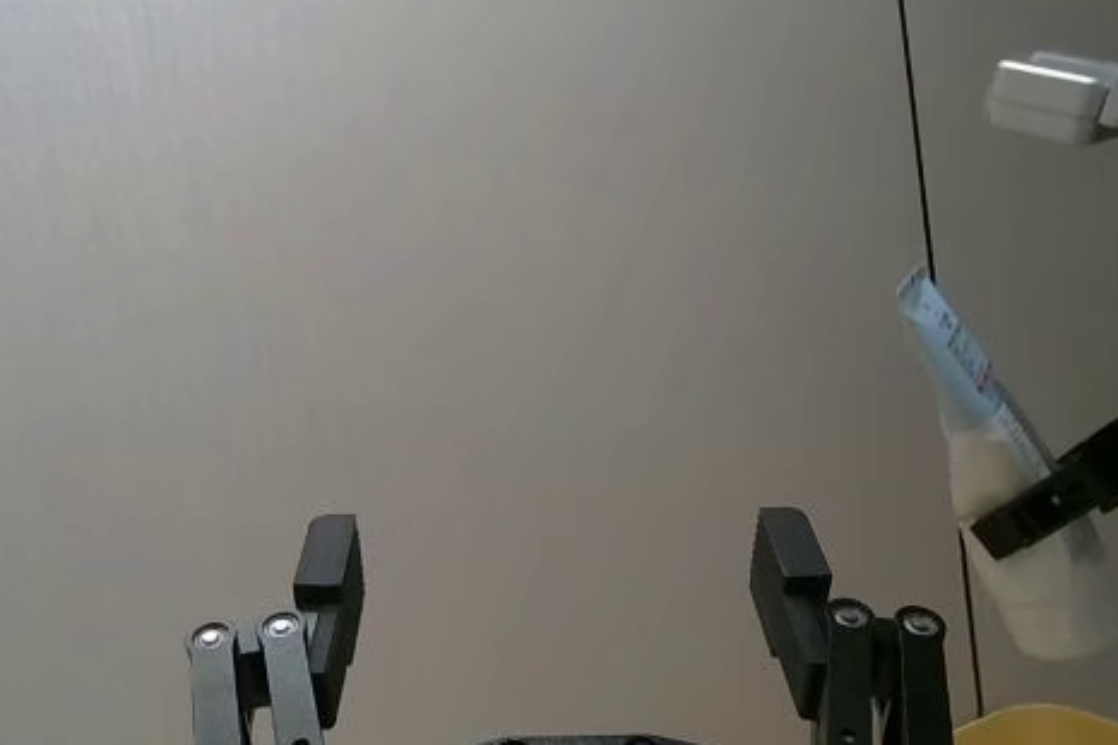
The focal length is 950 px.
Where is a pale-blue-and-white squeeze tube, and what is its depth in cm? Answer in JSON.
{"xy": [1054, 587], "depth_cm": 37.1}
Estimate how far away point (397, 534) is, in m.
0.431
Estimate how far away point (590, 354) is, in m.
0.470
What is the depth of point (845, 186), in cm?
53.2
